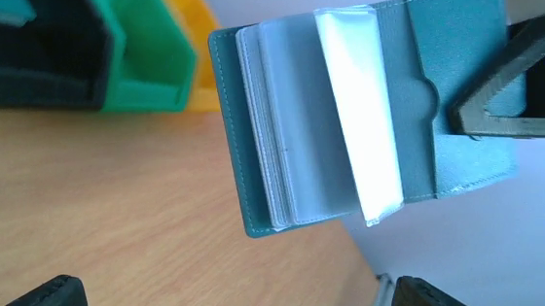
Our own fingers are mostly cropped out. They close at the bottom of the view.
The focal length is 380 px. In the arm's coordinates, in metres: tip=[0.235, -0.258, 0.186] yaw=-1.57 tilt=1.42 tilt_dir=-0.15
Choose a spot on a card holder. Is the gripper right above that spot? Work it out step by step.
Card holder: pixel (439, 35)
Going straight down, the gripper lands: below the picture
Gap right in the picture ≈ 0.053 m
Gap up in the picture ≈ 0.133 m
Picture right, in the arm's axes = (cos(yaw), sin(yaw)) = (cos(-1.57), sin(-1.57)) = (0.001, -1.000)
Picture up, in the arm's axes = (-sin(yaw), cos(yaw)) = (1.000, 0.001)
Move = gap right × picture right + gap up × picture up = 0.053 × (0.001, -1.000) + 0.133 × (1.000, 0.001) = (0.133, -0.053) m
Target = tip + move = (0.235, -0.258) + (0.133, -0.053) = (0.368, -0.311) m
Length of the move = √(0.133² + (-0.053)²) = 0.143 m
Lined up (within 0.02 m)? 0.143 ≥ 0.02, so no
